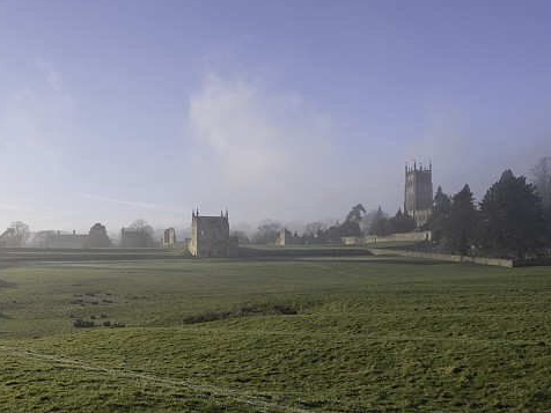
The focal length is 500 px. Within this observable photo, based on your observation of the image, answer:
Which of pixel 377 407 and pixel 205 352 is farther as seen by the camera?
pixel 205 352

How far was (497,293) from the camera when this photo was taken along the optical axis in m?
31.5

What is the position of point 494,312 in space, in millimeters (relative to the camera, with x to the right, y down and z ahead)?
(10289, 5150, 25174)

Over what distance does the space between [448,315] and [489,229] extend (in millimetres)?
51464

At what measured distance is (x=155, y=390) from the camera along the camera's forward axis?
13747 mm

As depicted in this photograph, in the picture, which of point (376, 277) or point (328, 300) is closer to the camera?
point (328, 300)

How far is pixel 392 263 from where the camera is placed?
72.1 meters

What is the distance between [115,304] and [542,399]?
30018 millimetres

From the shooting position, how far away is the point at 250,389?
14889 mm

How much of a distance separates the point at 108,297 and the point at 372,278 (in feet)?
82.0

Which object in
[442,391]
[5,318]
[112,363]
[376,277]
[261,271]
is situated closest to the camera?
[442,391]

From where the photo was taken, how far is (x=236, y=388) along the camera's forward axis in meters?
15.0

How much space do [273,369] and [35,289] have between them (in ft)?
114

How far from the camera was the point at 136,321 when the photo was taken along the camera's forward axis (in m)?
30.2

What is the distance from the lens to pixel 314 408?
1286cm

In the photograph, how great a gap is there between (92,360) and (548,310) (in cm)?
2075

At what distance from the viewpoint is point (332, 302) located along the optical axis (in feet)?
104

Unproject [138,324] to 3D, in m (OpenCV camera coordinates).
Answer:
(-8.33, 7.20, 29.26)

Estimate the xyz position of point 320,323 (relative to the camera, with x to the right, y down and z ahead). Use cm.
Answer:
(215, 590, 2526)

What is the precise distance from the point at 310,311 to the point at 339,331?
6799 millimetres

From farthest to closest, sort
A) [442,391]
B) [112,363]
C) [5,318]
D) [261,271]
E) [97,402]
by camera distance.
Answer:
[261,271], [5,318], [112,363], [442,391], [97,402]

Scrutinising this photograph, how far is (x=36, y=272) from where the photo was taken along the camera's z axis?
6270 centimetres

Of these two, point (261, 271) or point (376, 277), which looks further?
point (261, 271)
